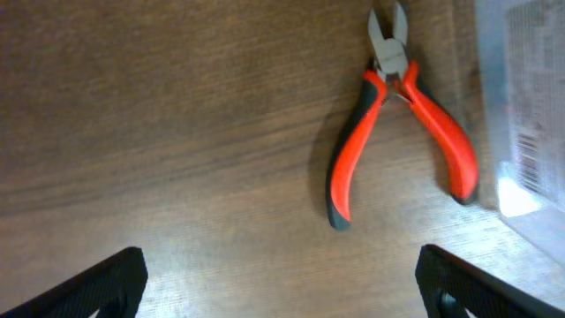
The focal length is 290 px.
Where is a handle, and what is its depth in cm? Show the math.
Position in the image: (356, 132)
Endpoints: (331, 223), (374, 71)
Size in pixels = sqrt((374 - 331)**2 + (223 - 71)**2) = 158 px
Physical size ~ 8.2 cm
Distance = focal length * physical size / size in pixels = 290 * 8.2 / 158 = 15.1 cm
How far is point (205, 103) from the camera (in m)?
0.146
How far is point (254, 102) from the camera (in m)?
0.146
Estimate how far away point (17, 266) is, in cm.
17.2
